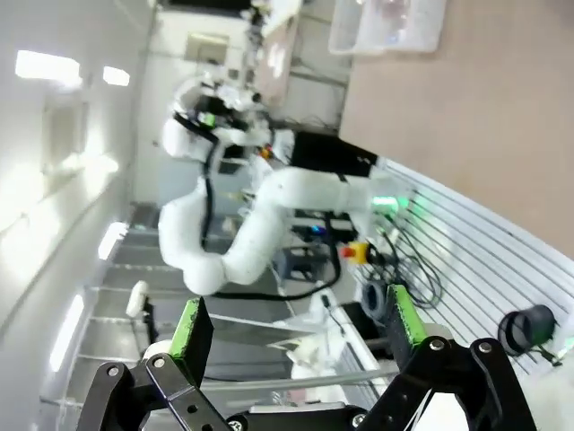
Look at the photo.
Q: Say the depth of the spot at (x=13, y=246). In inches, please. No need to be exact.
A: 78
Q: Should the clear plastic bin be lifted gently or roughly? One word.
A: Gently
Q: Let me know how far beyond the tan table at (x=475, y=118) the spot at (x=44, y=231) sits along the viewing direction. In inches, please. No need to be exact.
A: 78
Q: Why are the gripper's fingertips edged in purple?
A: They're edged in green, not purple.
Q: State how much farther from the camera the spot at (x=142, y=119) is than the ribbed metal panel at (x=484, y=260). In inches, please. No need to be exact.
A: 159
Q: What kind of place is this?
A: A robotics lab or workshop
